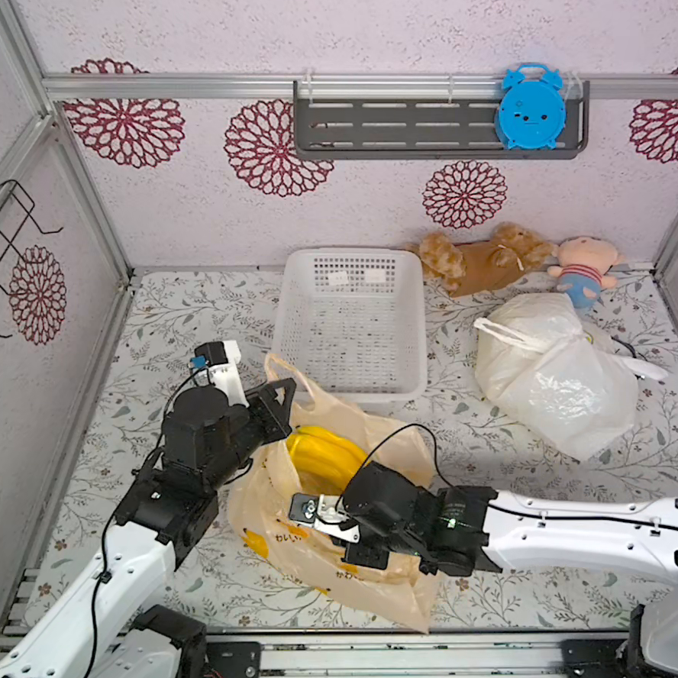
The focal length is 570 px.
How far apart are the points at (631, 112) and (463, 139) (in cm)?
31.5
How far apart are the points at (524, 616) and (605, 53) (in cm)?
88.1
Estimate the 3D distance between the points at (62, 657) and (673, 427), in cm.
95.8
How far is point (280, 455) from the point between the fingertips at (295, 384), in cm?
9.7
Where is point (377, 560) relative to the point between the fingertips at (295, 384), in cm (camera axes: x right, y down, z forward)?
11.3, 20.8, -8.5
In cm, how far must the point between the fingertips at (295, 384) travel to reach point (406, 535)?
28.1
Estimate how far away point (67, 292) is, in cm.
106.4
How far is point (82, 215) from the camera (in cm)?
112.0
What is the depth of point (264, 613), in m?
0.808
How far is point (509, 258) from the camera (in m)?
1.084
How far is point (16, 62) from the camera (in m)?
0.891
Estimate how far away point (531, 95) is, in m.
0.912
